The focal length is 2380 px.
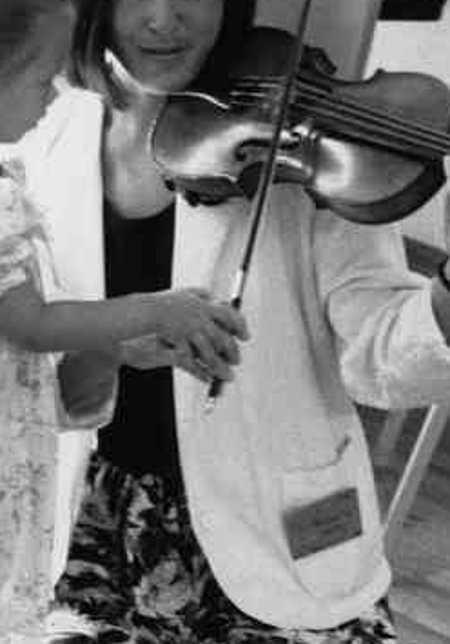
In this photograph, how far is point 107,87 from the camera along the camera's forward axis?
2387 mm

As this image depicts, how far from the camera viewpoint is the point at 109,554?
8.08ft

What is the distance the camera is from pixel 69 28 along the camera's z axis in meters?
2.09

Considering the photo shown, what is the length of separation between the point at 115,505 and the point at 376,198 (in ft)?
1.54

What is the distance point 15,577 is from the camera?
220cm

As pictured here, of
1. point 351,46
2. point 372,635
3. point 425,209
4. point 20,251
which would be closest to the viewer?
point 20,251

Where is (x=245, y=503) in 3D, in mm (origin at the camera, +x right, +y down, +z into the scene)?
(21, 181, 2370)

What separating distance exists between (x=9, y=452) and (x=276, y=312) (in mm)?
347

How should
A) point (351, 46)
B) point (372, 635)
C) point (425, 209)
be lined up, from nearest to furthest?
point (372, 635), point (351, 46), point (425, 209)

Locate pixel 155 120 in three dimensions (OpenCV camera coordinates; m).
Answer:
(-0.07, -0.20, 2.36)

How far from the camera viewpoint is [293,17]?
3.25 metres

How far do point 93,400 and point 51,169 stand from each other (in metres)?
0.31

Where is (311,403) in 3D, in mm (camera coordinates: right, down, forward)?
(87, 83, 2405)

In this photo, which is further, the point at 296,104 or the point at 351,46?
the point at 351,46

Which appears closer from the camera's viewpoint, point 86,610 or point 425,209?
point 86,610

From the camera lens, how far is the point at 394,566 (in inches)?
123

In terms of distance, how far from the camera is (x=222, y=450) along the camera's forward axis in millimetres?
2367

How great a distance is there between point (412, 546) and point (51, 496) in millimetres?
1087

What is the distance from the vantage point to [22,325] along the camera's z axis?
6.87 feet

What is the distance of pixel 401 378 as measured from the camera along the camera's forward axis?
2.29 meters

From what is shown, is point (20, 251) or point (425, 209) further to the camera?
point (425, 209)

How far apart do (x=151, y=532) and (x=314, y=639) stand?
0.20 meters

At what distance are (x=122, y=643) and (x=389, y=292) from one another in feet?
1.48
